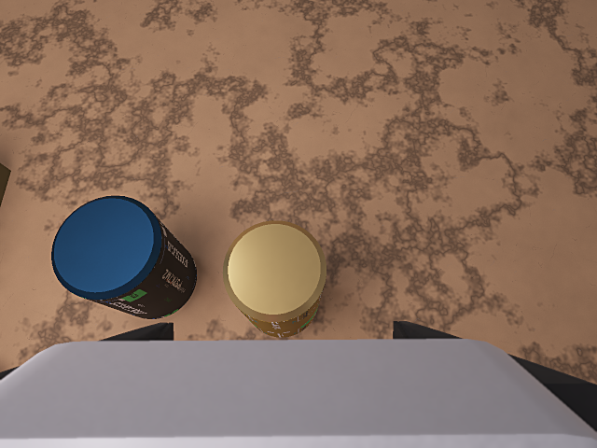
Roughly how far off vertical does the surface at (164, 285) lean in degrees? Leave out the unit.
0
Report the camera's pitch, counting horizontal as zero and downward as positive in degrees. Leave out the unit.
70
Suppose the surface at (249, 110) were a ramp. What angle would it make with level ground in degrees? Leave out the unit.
0
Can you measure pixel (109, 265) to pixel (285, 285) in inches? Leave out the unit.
4.6
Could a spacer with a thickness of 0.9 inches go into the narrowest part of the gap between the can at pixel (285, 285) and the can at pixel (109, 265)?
Yes.
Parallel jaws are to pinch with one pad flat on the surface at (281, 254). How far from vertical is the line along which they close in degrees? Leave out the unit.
0
